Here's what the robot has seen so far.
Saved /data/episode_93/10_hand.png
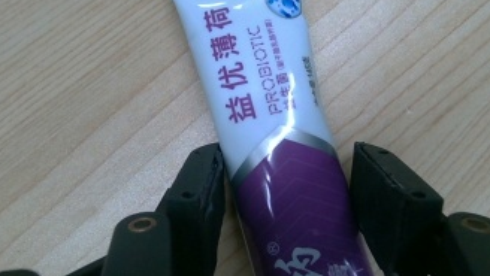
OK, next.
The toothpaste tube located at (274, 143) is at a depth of 0.082 m.
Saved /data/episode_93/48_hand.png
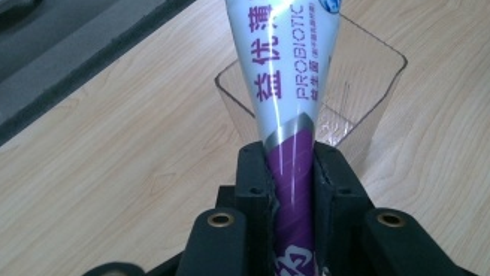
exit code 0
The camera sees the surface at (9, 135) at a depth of 1.213 m.
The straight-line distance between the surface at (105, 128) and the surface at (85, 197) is 0.082 m.
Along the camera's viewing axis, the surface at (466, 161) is 0.287 m out.
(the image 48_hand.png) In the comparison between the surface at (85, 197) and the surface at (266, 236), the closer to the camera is the surface at (266, 236).
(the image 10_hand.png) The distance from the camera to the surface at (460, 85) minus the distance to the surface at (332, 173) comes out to 0.032 m.
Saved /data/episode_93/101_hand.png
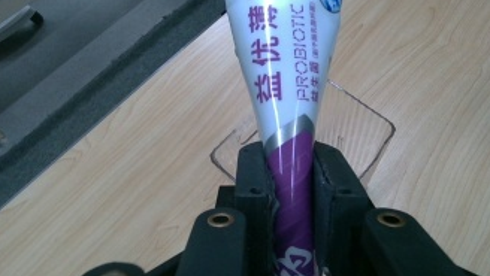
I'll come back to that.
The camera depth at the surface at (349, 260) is 0.078 m.
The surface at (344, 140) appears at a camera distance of 0.299 m.
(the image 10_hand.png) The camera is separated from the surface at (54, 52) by 0.119 m.
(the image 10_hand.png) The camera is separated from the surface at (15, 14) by 0.122 m.
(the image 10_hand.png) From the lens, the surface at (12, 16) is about 0.122 m away.
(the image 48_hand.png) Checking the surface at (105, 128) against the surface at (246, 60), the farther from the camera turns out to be the surface at (105, 128).
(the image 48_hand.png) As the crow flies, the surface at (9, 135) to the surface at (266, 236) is 1.436 m.
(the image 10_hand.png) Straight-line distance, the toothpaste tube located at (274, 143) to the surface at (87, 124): 0.071 m.
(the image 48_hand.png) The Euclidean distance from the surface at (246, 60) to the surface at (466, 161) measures 0.281 m.
